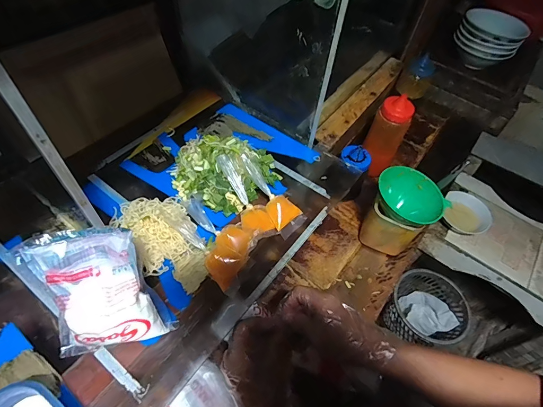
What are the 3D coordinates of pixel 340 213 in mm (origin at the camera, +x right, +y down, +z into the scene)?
(142, 21, 698)

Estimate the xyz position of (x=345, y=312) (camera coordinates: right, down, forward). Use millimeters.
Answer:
(88, 131, 406)

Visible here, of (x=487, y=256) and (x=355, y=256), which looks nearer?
(x=355, y=256)

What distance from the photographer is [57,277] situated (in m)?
0.33

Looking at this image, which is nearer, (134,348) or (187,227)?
(134,348)

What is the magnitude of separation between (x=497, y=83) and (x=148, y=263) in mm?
956

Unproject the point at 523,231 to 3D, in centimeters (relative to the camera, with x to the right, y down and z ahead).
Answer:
(80.6, 9.1, 107.8)

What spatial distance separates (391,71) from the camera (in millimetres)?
794

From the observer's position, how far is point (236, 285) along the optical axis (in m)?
0.44

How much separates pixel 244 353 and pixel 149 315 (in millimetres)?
117

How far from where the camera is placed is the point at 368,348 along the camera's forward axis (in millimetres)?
389

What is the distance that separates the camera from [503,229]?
106.7cm

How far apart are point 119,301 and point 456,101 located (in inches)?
37.44

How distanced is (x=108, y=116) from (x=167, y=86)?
0.13 m

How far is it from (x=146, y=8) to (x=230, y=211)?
37.8 cm

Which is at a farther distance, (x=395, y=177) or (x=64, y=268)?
(x=395, y=177)

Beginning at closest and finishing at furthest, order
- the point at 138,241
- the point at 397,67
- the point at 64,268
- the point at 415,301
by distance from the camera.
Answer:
the point at 64,268
the point at 138,241
the point at 397,67
the point at 415,301

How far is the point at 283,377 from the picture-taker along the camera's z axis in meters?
0.40

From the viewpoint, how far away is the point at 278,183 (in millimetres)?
556

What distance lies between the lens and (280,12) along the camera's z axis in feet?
2.55

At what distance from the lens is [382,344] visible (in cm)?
38.9

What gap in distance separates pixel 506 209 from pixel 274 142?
0.93 metres

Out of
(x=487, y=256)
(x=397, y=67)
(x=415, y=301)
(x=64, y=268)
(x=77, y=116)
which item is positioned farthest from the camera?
(x=415, y=301)
